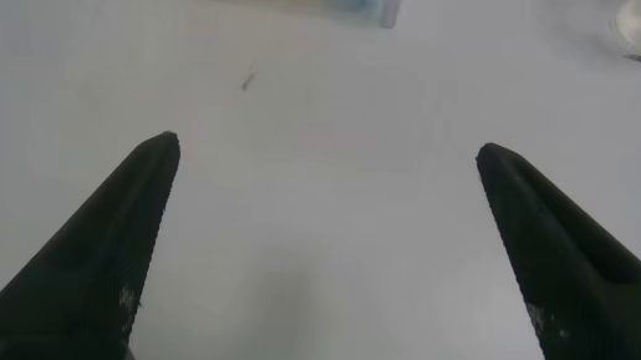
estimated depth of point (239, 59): 32.5 cm
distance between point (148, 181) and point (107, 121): 25.3 cm
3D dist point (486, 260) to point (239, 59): 23.6 cm
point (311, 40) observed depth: 33.0 cm
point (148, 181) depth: 9.4 cm
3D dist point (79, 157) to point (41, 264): 26.4 cm
